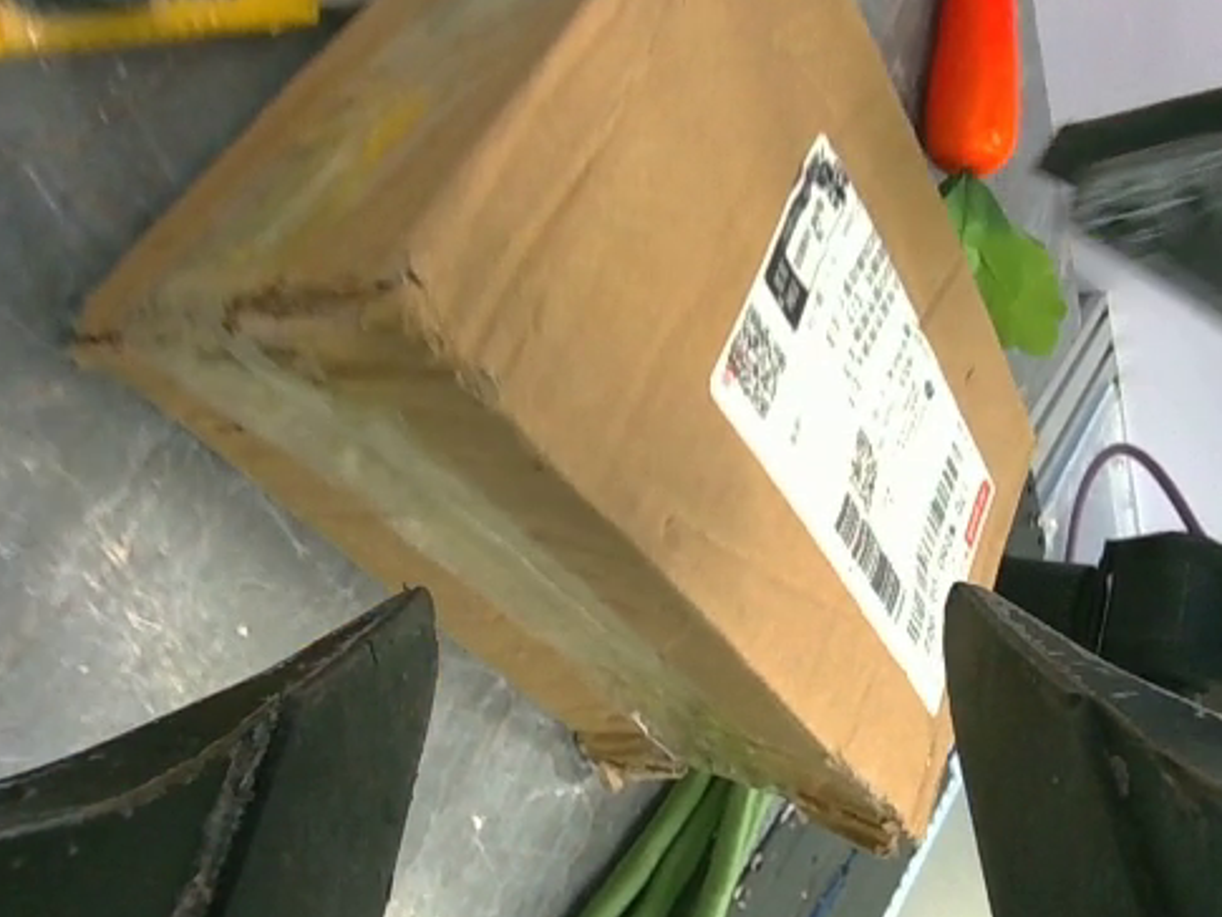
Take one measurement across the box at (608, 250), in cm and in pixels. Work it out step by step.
Real size: about 22.2 cm
Opposite edges: (336, 38), (999, 553)
Size in the image = sqrt((999 - 336)^2 + (553 - 38)^2) = 840 px
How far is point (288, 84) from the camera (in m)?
0.227
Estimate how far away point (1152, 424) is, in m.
0.791
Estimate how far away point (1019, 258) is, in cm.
47.5
